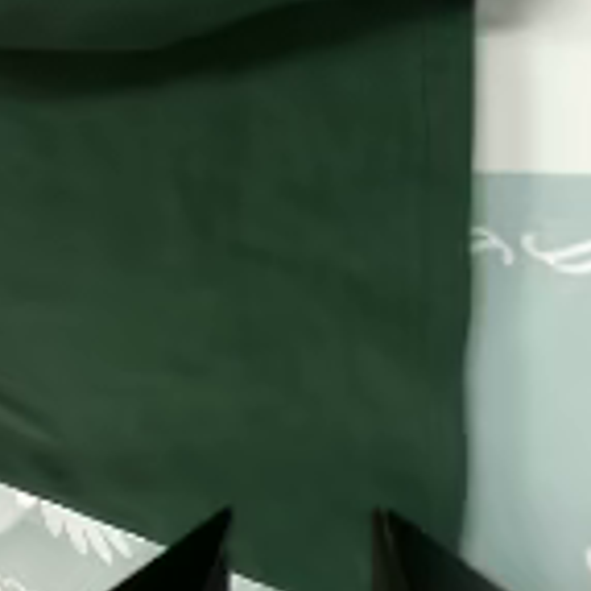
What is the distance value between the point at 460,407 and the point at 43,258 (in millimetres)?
173

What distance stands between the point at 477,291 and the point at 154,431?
0.159m

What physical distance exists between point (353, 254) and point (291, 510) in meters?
0.110

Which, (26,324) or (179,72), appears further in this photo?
(26,324)

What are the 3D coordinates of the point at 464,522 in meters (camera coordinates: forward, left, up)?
(0.280, -0.051, -0.068)

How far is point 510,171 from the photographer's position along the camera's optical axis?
8.71 inches

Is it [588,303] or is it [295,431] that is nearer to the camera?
[588,303]

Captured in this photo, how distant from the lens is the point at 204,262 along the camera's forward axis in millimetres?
299

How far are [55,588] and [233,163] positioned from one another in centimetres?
30.8

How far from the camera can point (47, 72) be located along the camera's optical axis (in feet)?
1.000

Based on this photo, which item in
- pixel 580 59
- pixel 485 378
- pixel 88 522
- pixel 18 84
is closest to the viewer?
pixel 580 59

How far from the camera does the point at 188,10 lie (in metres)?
0.251

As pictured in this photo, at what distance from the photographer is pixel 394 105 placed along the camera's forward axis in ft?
0.759

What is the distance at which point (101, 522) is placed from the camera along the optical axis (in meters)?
0.401

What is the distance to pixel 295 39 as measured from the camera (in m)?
0.241

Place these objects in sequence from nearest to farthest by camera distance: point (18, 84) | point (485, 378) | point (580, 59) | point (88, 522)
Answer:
point (580, 59) < point (485, 378) < point (18, 84) < point (88, 522)

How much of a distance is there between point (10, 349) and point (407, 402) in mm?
194

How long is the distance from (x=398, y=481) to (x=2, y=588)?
335mm

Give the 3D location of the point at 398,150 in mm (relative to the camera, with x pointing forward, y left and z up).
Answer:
(236, -25, 36)

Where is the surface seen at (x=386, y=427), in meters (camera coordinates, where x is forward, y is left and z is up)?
(0.281, -0.027, -0.040)

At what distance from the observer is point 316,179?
0.842 ft

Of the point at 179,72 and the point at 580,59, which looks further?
the point at 179,72

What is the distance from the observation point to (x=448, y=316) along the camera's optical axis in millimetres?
250
